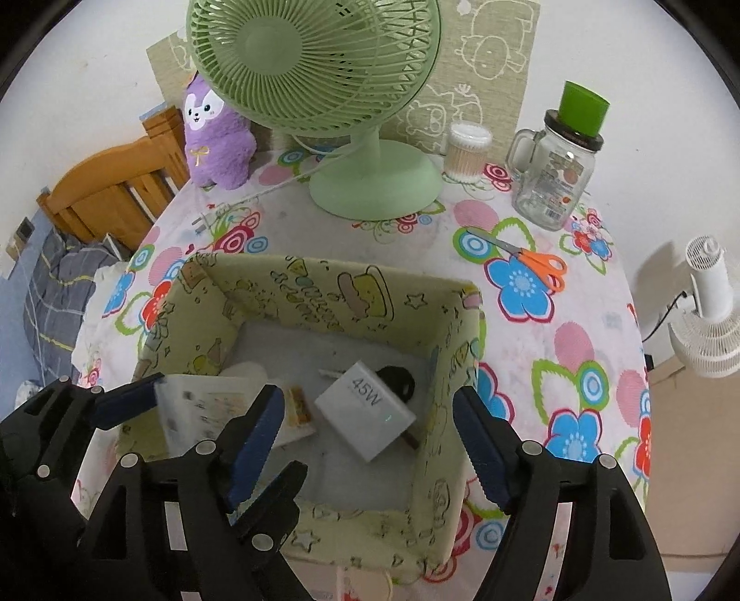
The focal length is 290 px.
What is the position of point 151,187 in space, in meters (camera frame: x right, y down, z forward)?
(-0.501, -0.299, 0.464)

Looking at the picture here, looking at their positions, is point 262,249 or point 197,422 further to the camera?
point 262,249

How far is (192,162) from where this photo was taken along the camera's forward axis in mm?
328

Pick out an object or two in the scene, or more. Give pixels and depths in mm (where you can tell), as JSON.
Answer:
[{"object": "clear cotton-swab tub", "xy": [467, 151]}, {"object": "purple plush animal", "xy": [218, 133], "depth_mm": 296}, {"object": "white floor fan", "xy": [708, 314]}, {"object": "light green desk fan", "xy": [324, 68]}, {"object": "remote", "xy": [200, 415]}]

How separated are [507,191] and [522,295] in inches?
6.91

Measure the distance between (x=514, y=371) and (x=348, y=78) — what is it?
10.36 inches

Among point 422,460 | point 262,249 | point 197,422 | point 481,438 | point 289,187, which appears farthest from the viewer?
point 289,187

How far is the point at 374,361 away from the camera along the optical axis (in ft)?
0.733

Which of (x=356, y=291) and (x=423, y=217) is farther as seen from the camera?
(x=423, y=217)

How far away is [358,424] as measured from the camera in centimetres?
17.6

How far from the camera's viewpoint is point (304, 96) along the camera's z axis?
0.159 metres

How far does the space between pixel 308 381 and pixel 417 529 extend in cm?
14.0

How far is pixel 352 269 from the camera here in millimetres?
160

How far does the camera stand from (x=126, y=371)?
238 mm

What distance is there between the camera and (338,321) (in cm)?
20.5

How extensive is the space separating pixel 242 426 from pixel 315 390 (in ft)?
0.442

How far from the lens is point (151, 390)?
11.8cm

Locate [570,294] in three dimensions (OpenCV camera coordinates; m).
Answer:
(0.220, -0.025, 0.253)
